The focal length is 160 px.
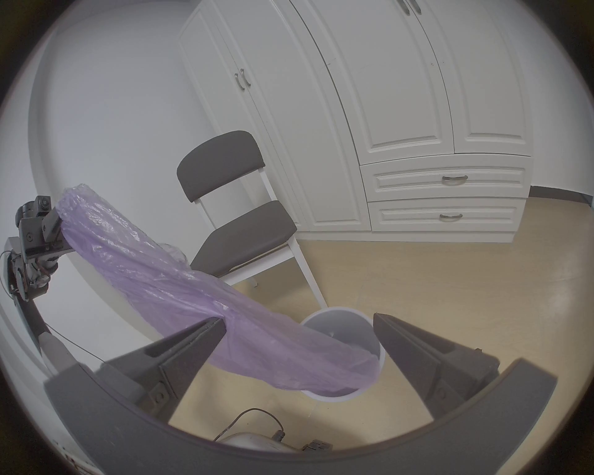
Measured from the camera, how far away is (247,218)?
2.115 ft

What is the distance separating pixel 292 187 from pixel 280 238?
1.856ft

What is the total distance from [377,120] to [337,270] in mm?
708

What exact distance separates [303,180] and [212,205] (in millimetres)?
676

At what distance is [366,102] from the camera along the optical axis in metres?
0.46

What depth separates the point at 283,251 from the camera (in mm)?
461

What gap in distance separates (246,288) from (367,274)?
72.1 centimetres

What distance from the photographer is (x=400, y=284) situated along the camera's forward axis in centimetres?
60.3

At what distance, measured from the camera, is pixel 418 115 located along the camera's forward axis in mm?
400

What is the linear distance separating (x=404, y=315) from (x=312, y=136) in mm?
838

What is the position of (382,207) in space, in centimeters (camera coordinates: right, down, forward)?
(41.3, -14.9, 71.3)

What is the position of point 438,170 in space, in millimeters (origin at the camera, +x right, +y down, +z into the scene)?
(555, -267, 472)

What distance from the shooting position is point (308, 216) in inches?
38.97

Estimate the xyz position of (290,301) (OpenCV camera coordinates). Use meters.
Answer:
(-0.035, 0.315, 0.772)

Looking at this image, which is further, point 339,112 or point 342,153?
point 342,153

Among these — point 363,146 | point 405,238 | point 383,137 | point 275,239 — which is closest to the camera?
point 275,239

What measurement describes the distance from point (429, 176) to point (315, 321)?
0.69 meters

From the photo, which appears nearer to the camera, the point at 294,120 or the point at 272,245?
the point at 272,245

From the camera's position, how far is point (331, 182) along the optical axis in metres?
0.77

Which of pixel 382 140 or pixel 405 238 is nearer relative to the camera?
pixel 382 140

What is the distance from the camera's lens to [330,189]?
795 mm

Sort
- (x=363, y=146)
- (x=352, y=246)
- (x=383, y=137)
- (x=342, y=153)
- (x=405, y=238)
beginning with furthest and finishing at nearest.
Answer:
(x=352, y=246) → (x=405, y=238) → (x=342, y=153) → (x=363, y=146) → (x=383, y=137)

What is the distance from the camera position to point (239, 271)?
0.45 meters
